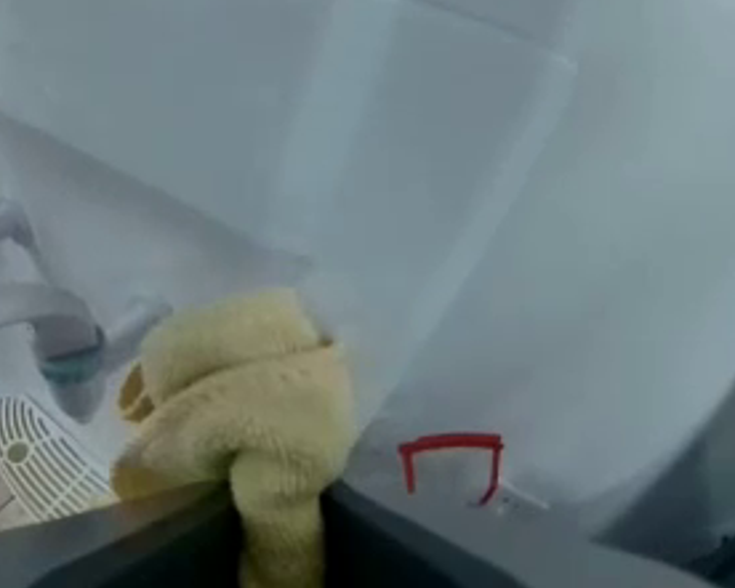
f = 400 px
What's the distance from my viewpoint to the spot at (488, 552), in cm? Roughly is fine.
7 cm.
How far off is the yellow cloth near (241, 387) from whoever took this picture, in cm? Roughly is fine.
9 cm.
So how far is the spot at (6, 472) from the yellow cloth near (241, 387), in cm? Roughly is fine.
29 cm.
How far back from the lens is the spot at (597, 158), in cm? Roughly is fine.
26 cm.
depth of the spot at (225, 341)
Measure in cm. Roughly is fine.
10 cm.
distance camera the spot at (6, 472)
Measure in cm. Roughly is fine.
22 cm.
